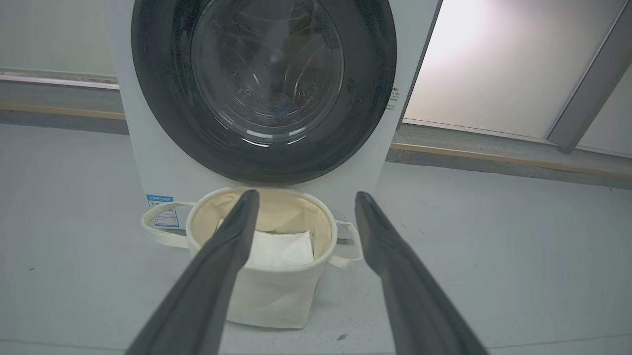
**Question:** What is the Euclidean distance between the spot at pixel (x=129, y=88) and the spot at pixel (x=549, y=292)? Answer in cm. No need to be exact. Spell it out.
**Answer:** One hundred twenty-five centimetres.

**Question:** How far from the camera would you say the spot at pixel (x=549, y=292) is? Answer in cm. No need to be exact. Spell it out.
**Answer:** Seventy-two centimetres.

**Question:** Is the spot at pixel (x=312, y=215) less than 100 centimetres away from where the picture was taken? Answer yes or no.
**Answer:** Yes.

